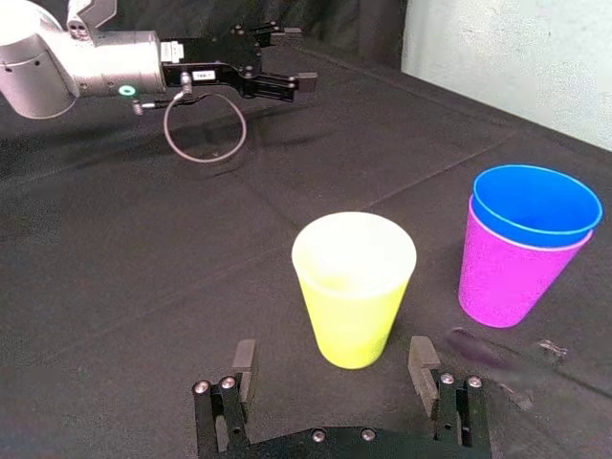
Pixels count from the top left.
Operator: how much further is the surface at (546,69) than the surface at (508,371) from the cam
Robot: 45.3 cm
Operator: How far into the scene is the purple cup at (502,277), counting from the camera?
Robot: 21.4 cm
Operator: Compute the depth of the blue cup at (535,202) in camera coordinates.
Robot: 23.5 cm
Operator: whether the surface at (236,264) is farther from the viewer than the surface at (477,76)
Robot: no
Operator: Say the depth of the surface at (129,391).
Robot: 23.0 cm
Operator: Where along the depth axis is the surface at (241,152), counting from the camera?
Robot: 44.6 cm
